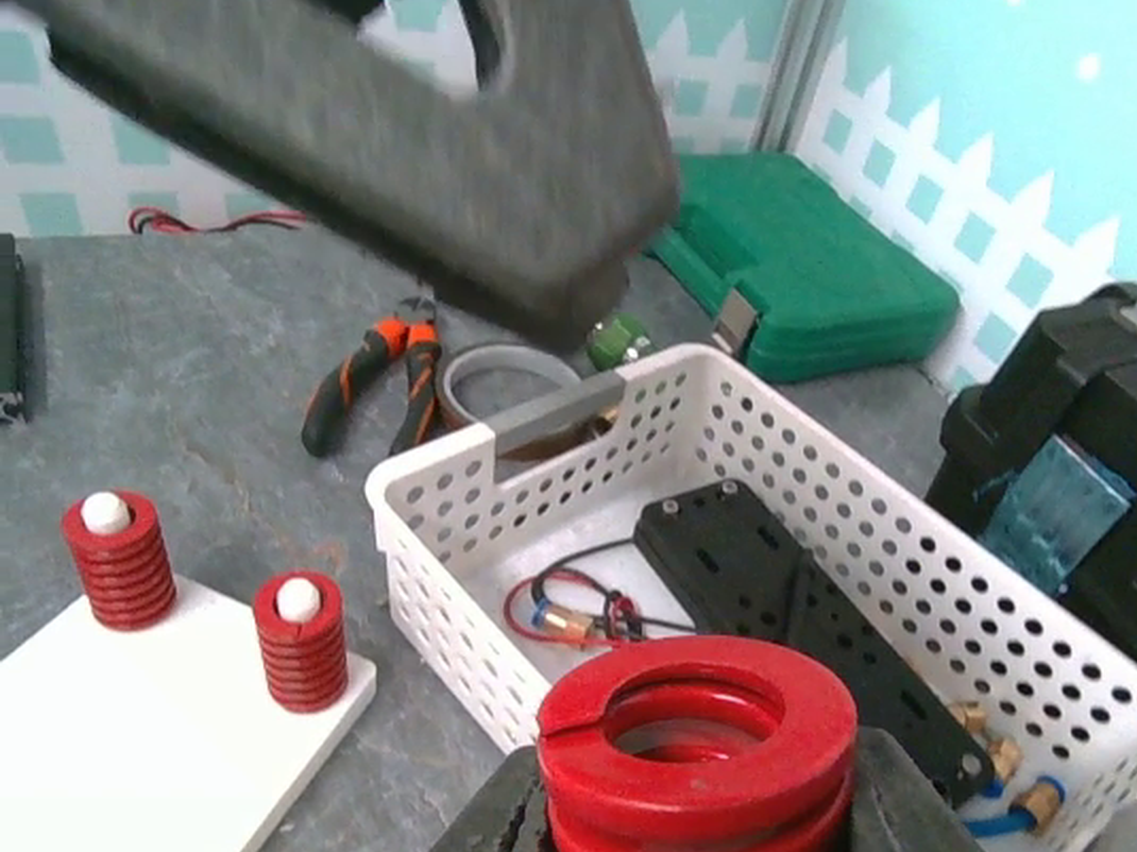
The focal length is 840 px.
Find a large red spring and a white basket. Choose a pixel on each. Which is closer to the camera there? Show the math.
Large red spring: pixel (706, 802), depth ≈ 6.3 cm
White basket: pixel (1097, 727), depth ≈ 37.1 cm
Depths: 6.3 < 37.1
Closer to the camera: large red spring
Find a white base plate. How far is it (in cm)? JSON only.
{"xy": [154, 759], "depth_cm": 30.1}
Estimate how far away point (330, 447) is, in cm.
44.9
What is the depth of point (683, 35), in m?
0.68
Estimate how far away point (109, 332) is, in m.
0.47
